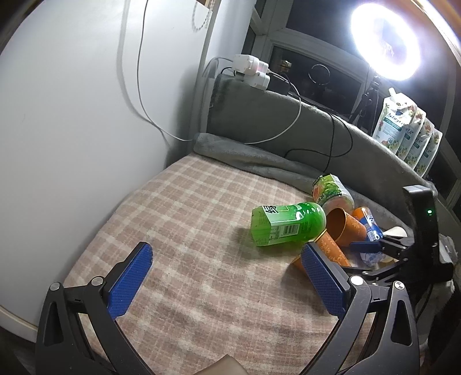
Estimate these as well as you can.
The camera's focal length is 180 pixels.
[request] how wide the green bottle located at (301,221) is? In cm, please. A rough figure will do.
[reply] ~5 cm
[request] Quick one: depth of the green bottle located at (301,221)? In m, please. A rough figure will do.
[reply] ~0.25 m
